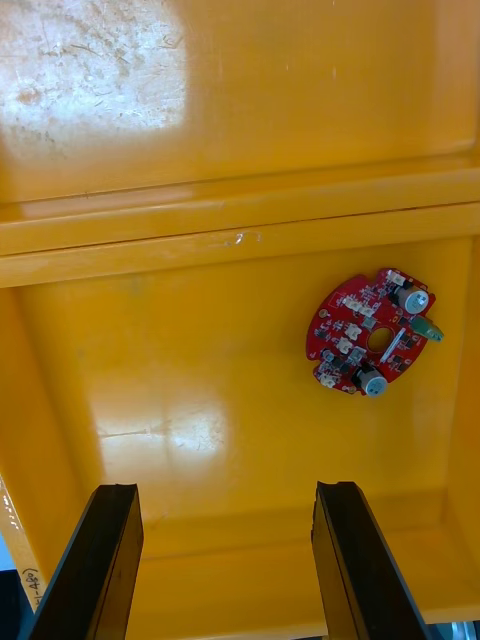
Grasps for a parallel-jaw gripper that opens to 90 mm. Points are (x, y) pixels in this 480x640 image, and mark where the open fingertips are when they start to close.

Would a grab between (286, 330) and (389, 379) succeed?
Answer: Yes

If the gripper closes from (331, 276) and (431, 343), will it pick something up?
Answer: Yes

